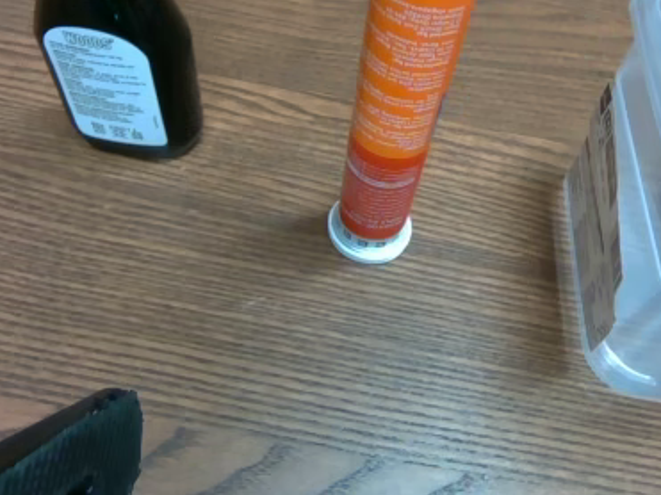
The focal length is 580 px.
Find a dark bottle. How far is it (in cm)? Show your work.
Location: (111, 27)
Edges: (36, 35), (181, 15)
Size in pixels = sqrt((181 - 36)^2 + (35 - 15)^2) = 146 px
Real size: about 4.7 cm
Depth = focal length * real size / size in pixels = 580 * 4.7 / 146 = 18.7 cm
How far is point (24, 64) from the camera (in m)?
0.261
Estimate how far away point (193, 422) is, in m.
0.188
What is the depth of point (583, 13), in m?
0.371
